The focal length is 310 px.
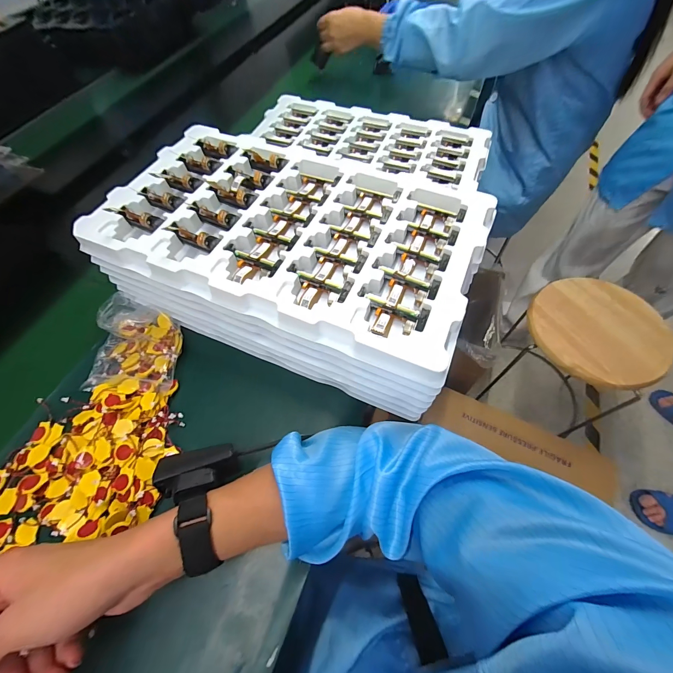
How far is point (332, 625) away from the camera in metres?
0.40

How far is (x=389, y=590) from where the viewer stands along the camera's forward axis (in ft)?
1.46

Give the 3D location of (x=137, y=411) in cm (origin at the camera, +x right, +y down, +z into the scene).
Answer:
(-23.2, 8.8, 36.7)

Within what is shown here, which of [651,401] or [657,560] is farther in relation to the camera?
[651,401]

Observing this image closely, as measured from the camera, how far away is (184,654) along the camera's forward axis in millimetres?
280

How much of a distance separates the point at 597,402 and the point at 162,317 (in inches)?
53.16

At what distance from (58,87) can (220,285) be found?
1.00 meters

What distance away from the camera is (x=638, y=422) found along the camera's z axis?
1017 millimetres

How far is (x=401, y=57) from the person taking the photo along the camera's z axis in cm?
63.8

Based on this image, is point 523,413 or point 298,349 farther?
point 523,413

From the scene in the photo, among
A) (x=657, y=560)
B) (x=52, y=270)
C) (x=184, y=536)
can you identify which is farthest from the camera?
(x=52, y=270)

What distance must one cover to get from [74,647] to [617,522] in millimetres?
393

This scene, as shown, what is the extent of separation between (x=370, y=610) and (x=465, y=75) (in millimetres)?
946

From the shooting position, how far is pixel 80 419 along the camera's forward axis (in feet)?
1.20

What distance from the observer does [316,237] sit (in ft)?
1.12

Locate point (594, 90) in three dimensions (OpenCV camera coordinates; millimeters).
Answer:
(580, -552, 707)

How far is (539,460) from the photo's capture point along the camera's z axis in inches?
31.03

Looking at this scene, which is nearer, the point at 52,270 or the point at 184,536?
the point at 184,536

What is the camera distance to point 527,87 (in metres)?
0.71

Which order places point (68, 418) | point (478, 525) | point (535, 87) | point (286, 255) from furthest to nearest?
point (535, 87) > point (68, 418) > point (286, 255) > point (478, 525)

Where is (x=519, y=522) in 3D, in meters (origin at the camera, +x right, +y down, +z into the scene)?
(0.112, 0.113, 0.192)

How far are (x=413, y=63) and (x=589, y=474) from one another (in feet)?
3.42

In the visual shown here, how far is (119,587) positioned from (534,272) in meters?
1.21
